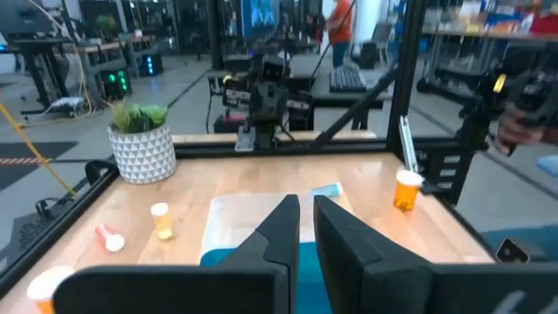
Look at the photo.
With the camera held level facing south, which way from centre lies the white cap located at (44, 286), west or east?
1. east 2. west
1
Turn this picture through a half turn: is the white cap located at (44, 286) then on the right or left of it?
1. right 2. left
1
